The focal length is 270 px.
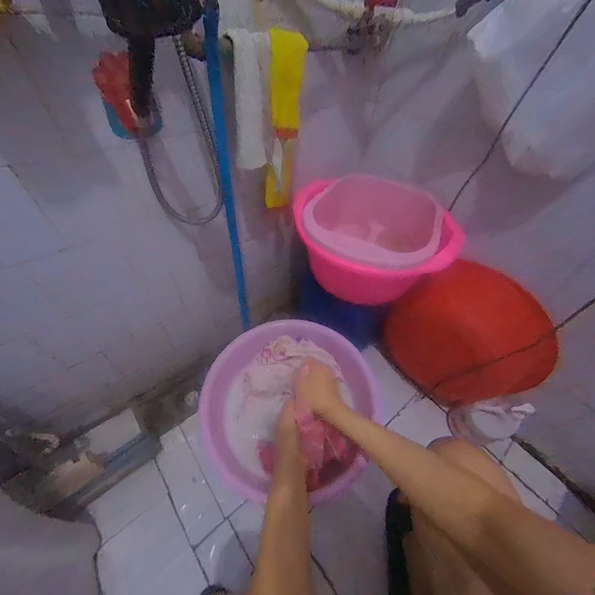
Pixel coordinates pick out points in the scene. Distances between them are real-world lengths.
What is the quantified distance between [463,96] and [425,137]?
0.147 meters

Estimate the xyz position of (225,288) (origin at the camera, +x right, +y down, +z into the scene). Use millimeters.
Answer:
(-228, -28, 857)

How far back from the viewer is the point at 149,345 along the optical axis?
85.8cm

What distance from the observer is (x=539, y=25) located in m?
0.421

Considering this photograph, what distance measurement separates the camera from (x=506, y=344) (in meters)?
0.819

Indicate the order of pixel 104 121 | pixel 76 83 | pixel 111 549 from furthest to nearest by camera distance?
pixel 111 549 → pixel 104 121 → pixel 76 83

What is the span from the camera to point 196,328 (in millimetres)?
918

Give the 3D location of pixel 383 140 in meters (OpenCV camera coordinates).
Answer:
(0.268, -0.488, 0.833)

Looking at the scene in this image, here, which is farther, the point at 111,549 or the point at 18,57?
the point at 111,549

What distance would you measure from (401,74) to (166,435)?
124.9cm

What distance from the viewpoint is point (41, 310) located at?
1.883 ft

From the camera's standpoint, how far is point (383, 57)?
0.679m

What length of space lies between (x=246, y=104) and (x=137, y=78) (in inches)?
6.41

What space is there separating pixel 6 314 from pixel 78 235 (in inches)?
8.36

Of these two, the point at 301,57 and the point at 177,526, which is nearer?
the point at 301,57

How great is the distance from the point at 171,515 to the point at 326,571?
44.5cm

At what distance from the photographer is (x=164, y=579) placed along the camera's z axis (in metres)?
0.671

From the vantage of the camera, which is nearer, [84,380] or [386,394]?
[84,380]

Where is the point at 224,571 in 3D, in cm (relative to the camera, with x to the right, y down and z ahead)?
(-18.7, 70.1, 68.8)

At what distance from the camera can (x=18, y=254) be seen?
485 mm

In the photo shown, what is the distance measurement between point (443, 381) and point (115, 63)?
1195 mm

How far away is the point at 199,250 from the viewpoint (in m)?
0.726

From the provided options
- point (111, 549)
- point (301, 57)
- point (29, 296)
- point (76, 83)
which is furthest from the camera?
point (111, 549)
